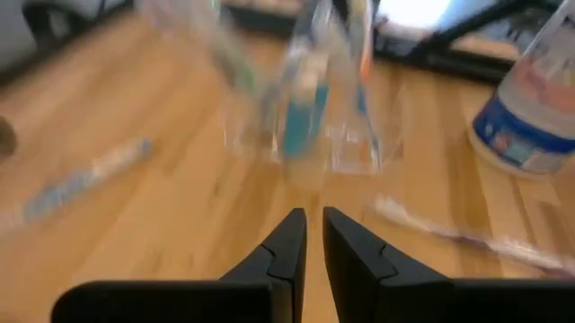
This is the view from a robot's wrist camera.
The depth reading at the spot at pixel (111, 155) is 0.308m.
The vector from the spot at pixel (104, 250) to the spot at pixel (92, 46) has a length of 0.349m.
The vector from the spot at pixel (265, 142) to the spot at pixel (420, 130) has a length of 0.206m.
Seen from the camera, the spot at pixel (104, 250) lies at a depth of 0.243m.
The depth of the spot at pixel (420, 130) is 0.384m.
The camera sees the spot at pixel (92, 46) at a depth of 0.437m.
